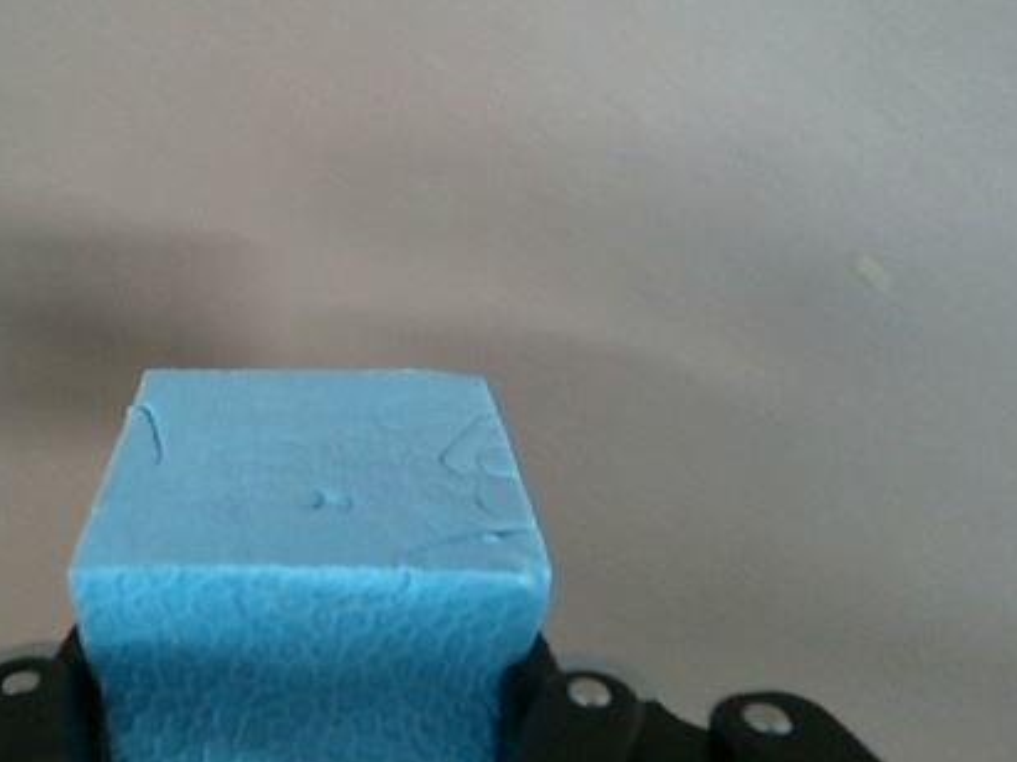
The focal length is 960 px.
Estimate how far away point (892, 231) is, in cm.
28.3
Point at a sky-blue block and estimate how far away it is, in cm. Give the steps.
Location: (310, 570)
Endpoints: (77, 616), (543, 616)
Size in the image = 543 - 77 = 466 px
True size: about 5.7 cm
Depth = focal length * true size / size in the image = 960 * 5.7 / 466 = 11.7 cm
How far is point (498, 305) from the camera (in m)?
0.273
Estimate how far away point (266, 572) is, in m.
0.115
